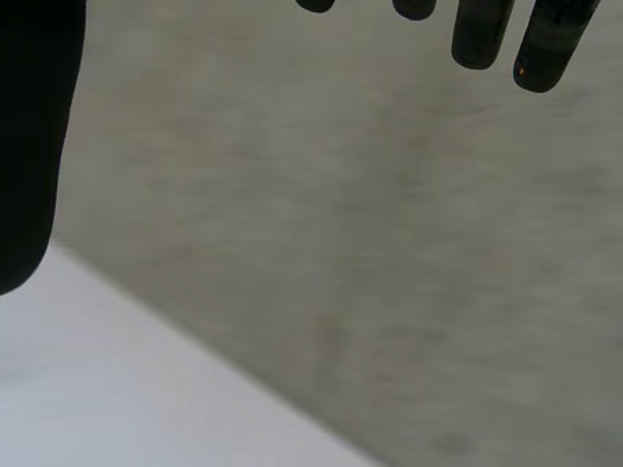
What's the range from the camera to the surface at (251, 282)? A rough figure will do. about 0.72 m
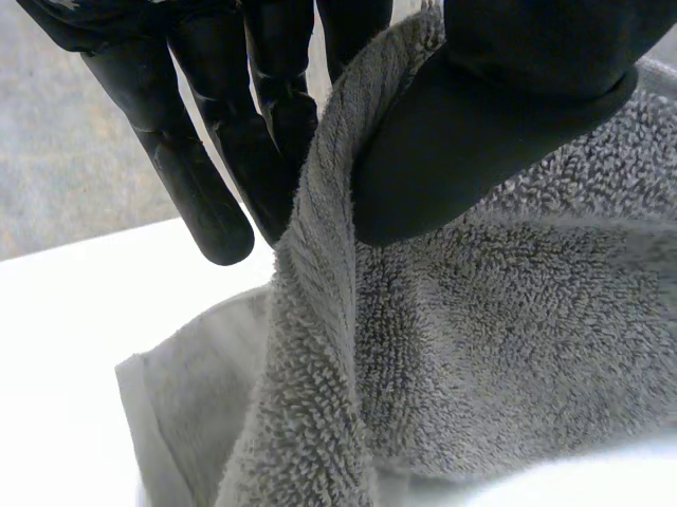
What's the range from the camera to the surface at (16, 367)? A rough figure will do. about 0.34 m
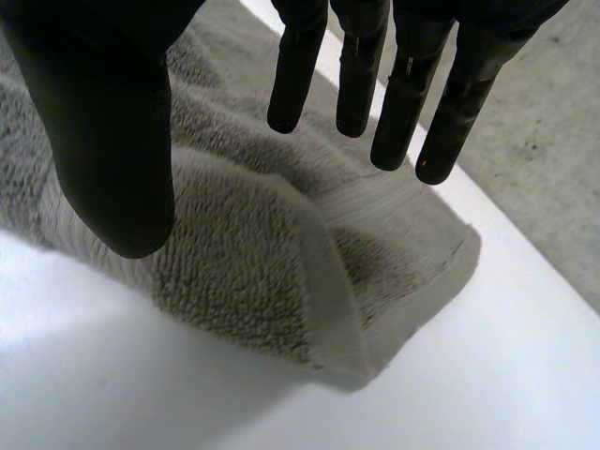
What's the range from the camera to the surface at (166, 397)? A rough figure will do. about 0.17 m
